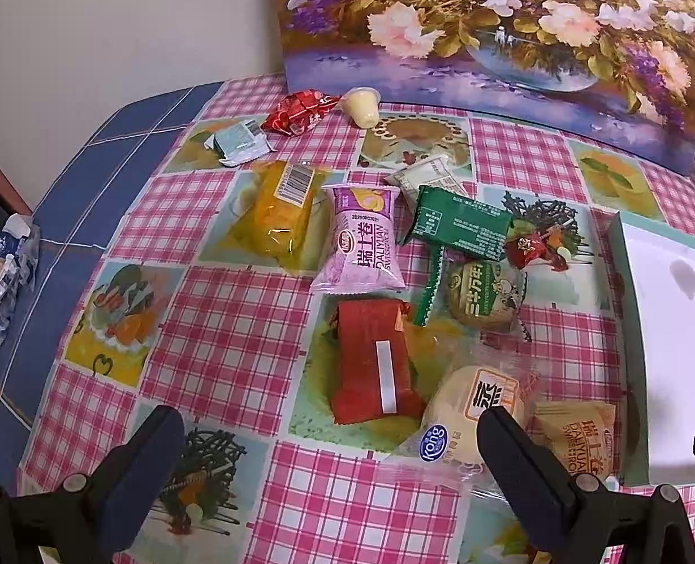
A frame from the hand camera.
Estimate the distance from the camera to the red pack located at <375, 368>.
Around 7.8 inches
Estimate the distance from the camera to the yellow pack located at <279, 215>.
Around 10.0 inches
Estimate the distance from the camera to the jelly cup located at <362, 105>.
Around 13.6 inches
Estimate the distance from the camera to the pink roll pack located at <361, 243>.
Around 9.3 inches
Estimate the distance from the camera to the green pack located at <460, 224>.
Around 9.6 inches
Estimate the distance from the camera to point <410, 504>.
Around 6.9 inches
